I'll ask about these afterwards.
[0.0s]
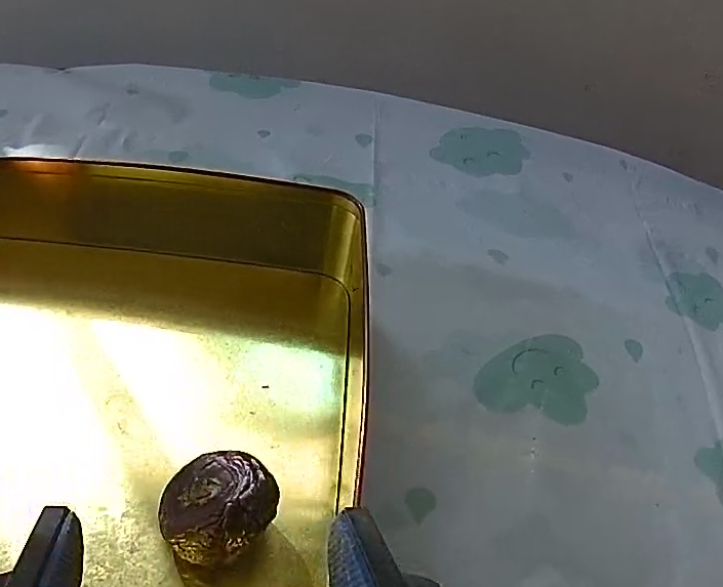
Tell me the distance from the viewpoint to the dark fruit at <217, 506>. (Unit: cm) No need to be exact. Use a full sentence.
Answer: The camera is separated from the dark fruit at <217, 506> by 17 cm.
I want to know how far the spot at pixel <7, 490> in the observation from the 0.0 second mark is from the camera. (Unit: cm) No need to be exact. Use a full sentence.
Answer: The range from the camera to the spot at pixel <7, 490> in the observation from the 0.0 second mark is 19 cm.
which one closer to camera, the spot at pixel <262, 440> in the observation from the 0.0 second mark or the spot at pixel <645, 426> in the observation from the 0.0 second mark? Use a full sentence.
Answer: Between the spot at pixel <262, 440> in the observation from the 0.0 second mark and the spot at pixel <645, 426> in the observation from the 0.0 second mark, the lens is nearest to the spot at pixel <262, 440> in the observation from the 0.0 second mark.
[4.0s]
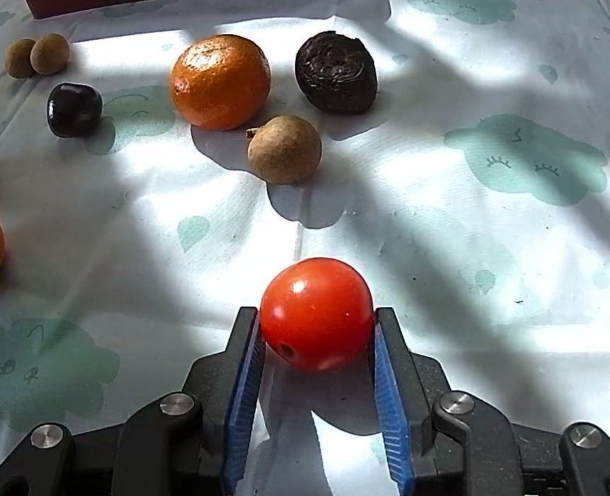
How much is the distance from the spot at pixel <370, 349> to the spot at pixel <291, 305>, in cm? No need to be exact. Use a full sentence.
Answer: In the real scene, the spot at pixel <370, 349> and the spot at pixel <291, 305> are separated by 3 cm, point to point.
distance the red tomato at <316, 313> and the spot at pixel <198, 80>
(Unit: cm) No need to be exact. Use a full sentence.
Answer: The direct distance between the red tomato at <316, 313> and the spot at pixel <198, 80> works out to 10 cm.
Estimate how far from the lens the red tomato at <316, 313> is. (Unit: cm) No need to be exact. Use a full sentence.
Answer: Measured from the camera, the red tomato at <316, 313> is 11 cm away.
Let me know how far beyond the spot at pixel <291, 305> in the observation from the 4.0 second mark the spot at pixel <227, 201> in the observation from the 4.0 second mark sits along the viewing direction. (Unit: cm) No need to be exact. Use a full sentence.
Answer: The spot at pixel <227, 201> in the observation from the 4.0 second mark is farther from the camera than the spot at pixel <291, 305> in the observation from the 4.0 second mark by 5 cm.
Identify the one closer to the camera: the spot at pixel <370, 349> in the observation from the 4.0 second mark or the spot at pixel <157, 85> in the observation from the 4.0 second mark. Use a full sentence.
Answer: In the depth comparison of the spot at pixel <370, 349> in the observation from the 4.0 second mark and the spot at pixel <157, 85> in the observation from the 4.0 second mark, the closer one is the spot at pixel <370, 349> in the observation from the 4.0 second mark.
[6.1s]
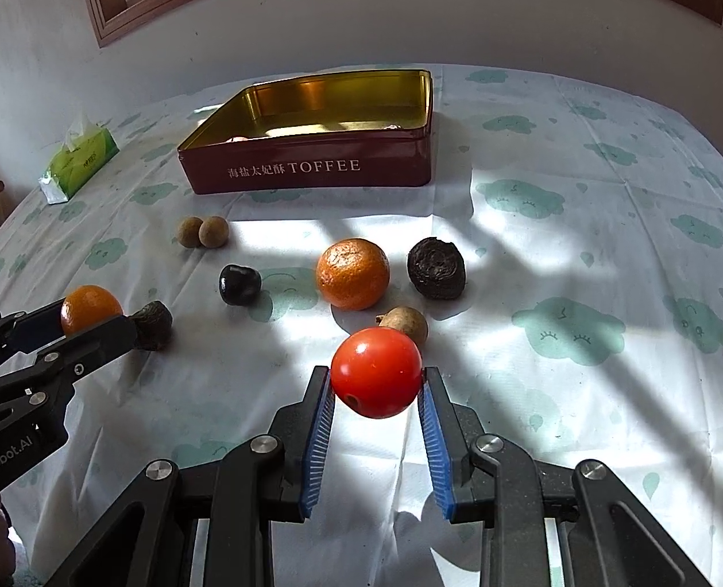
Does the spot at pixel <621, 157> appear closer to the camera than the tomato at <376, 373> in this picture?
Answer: No.
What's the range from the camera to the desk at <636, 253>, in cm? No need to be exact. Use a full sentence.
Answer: The distance from the camera to the desk at <636, 253> comes out to 20 cm.
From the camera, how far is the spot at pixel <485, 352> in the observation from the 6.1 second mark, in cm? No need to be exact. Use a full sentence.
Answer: Relative to the camera, the spot at pixel <485, 352> in the observation from the 6.1 second mark sits at a depth of 18 cm.
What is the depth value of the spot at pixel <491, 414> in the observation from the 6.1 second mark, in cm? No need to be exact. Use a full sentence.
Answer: Looking through the camera, the spot at pixel <491, 414> in the observation from the 6.1 second mark is about 15 cm away.
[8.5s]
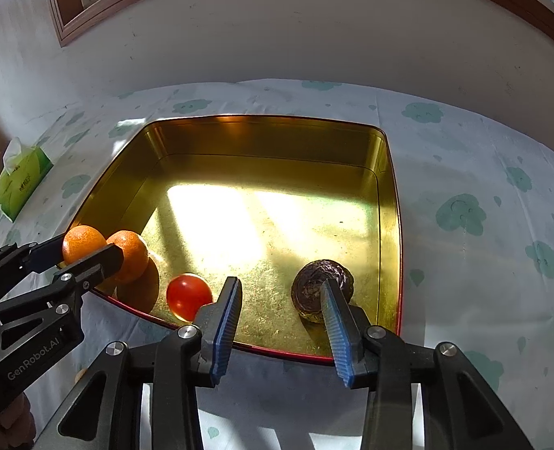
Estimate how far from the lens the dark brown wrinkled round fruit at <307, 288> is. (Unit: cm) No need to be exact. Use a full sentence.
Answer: The distance between the lens and the dark brown wrinkled round fruit at <307, 288> is 14 cm.
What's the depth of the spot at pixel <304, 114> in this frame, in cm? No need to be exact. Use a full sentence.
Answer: The spot at pixel <304, 114> appears at a camera distance of 29 cm.
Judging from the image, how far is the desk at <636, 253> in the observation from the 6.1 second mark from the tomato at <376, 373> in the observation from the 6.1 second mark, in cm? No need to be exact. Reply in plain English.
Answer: Straight-line distance, the desk at <636, 253> in the observation from the 6.1 second mark to the tomato at <376, 373> in the observation from the 6.1 second mark: 22 cm.
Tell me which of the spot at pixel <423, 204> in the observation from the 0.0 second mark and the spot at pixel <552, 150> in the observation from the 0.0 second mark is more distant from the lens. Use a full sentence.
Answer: Of the spot at pixel <423, 204> in the observation from the 0.0 second mark and the spot at pixel <552, 150> in the observation from the 0.0 second mark, the one sitting further away is the spot at pixel <552, 150> in the observation from the 0.0 second mark.
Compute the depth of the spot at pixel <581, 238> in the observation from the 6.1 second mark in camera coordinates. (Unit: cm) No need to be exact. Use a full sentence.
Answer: The spot at pixel <581, 238> in the observation from the 6.1 second mark is at a depth of 22 cm.
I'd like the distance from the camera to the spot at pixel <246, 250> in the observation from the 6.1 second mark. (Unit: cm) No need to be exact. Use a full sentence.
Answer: The spot at pixel <246, 250> in the observation from the 6.1 second mark is at a depth of 25 cm.
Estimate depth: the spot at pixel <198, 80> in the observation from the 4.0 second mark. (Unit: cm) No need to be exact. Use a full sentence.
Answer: The range from the camera to the spot at pixel <198, 80> in the observation from the 4.0 second mark is 15 cm.
